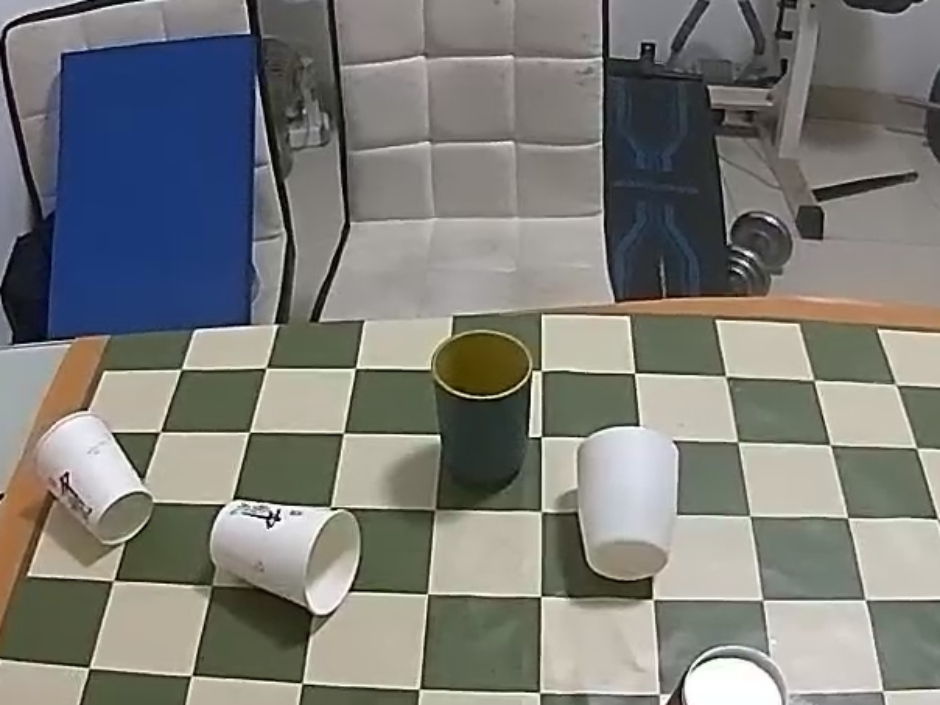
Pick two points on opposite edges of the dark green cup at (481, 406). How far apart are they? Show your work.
Real size ~ 12.1 cm
Edges: (481, 330), (481, 492)
Apparent size = 492 - 330 = 162 px
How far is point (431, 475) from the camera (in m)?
0.734
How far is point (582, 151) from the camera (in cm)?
136.2
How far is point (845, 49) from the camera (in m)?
2.321
